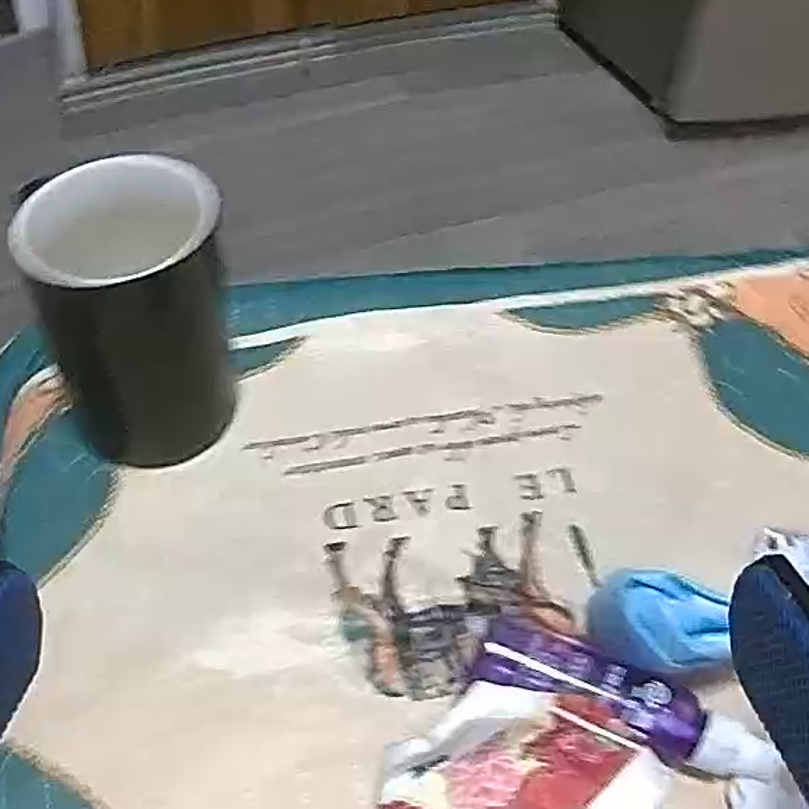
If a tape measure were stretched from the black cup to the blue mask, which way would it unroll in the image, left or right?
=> Right.
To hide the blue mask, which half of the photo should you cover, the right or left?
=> Right.
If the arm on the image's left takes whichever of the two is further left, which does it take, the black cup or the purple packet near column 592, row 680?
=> The black cup.
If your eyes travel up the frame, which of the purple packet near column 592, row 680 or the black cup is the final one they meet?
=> The black cup.
